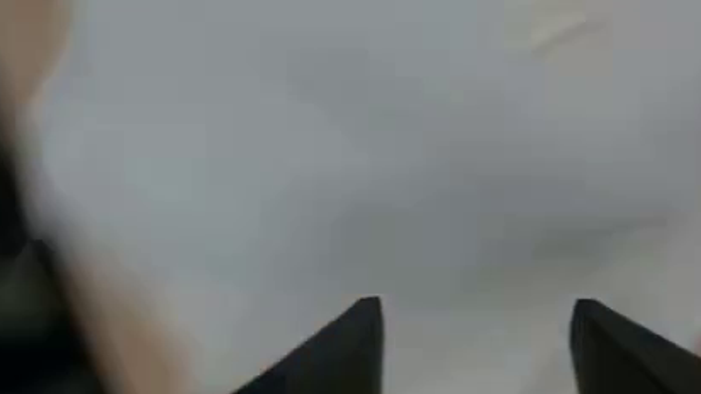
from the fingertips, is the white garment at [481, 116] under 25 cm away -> Yes.
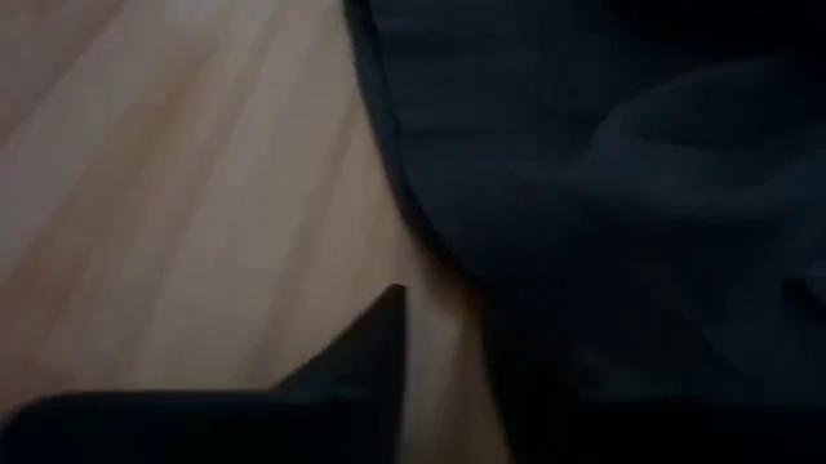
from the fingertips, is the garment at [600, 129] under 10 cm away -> Yes.
